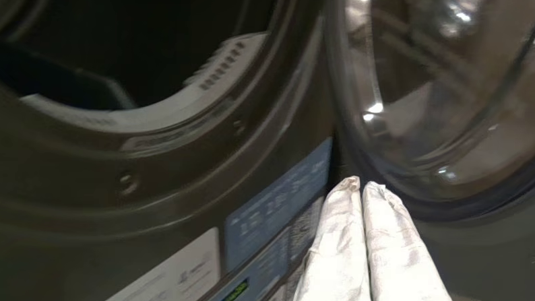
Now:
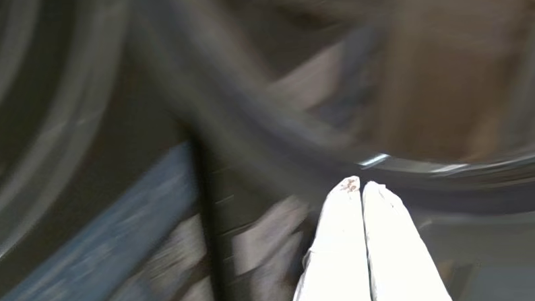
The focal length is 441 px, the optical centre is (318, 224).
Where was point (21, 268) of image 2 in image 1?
[245, 194]
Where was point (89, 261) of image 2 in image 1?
[272, 205]
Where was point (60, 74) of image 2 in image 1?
[289, 70]
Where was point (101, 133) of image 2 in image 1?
[298, 115]
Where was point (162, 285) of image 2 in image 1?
[296, 244]
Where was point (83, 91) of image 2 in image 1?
[297, 83]
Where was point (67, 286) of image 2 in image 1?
[259, 218]
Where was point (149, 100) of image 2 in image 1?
[324, 99]
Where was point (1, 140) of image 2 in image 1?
[252, 107]
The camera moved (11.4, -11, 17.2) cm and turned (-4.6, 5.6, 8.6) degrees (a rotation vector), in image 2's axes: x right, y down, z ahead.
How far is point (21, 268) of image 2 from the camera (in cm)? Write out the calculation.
Match in image 1: (245, 194)
Lens distortion: small
Without the rotation = (245, 194) rotated by (4.6, -5.6, -8.6) degrees = (193, 172)
Parallax in x = 193 - 21 = 172 px
Pixels from centre = 193 - 318 = -125 px
Depth = (focal length * move right - pixels from centre * move ahead) / parallax = (441 * 11.4 - (-125) * 17.2) / 172 = (5027.4 - (-2150)) / 172 = 7177.4 / 172 = 41.7 cm
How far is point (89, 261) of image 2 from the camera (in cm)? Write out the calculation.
Match in image 1: (272, 205)
Lens distortion: small
Without the rotation = (272, 205) rotated by (4.6, -5.6, -8.6) degrees = (222, 179)
Parallax in x = 222 - 89 = 133 px
Pixels from centre = 222 - 318 = -96 px
Depth = (focal length * move right - pixels from centre * move ahead) / parallax = (441 * 11.4 - (-96) * 17.2) / 133 = (5027.4 - (-1651.2)) / 133 = 6678.6 / 133 = 50.2 cm
